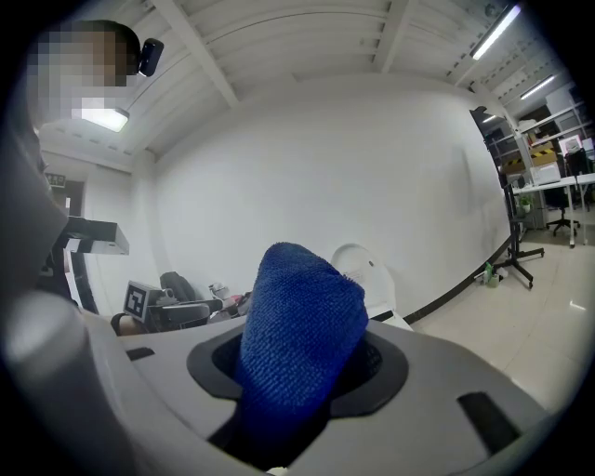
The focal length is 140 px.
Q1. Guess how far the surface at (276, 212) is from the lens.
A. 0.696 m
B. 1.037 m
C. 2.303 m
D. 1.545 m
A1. B

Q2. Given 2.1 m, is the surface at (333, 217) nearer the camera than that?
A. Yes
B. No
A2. A

